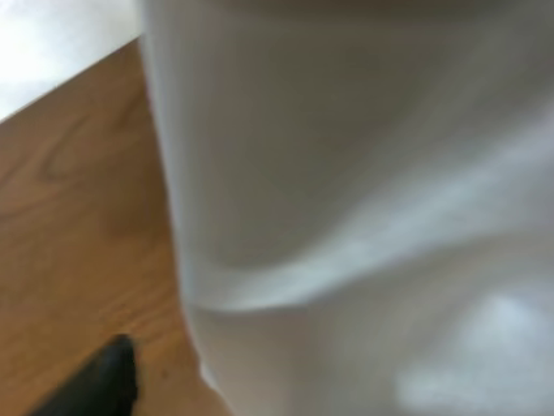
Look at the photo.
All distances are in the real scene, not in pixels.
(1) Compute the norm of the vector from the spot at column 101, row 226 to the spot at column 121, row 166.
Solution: 2.9 in.
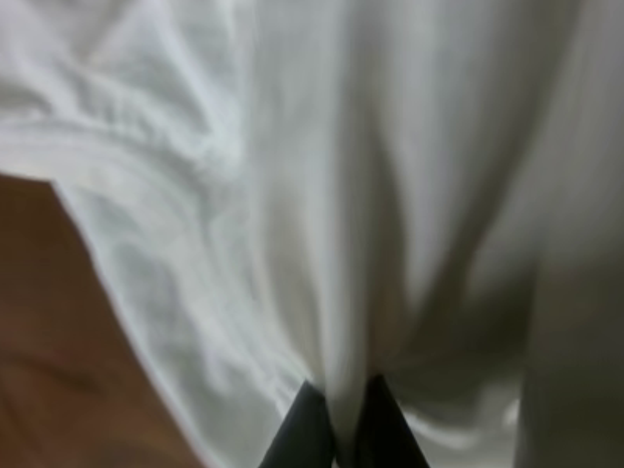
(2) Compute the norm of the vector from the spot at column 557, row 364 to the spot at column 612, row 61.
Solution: 2.5 in.
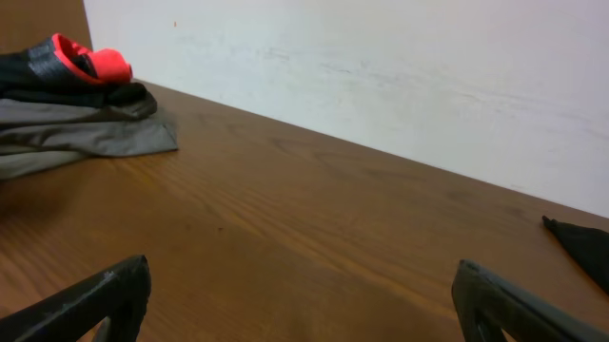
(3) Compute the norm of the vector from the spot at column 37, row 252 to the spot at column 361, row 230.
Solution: 14.1 in.
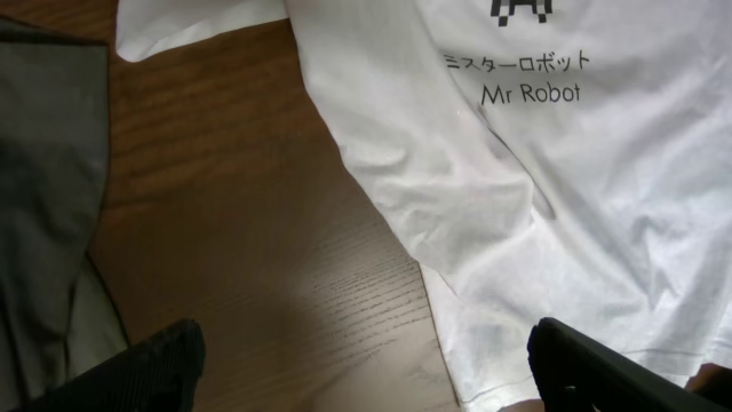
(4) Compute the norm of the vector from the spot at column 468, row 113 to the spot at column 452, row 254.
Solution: 4.3 in.
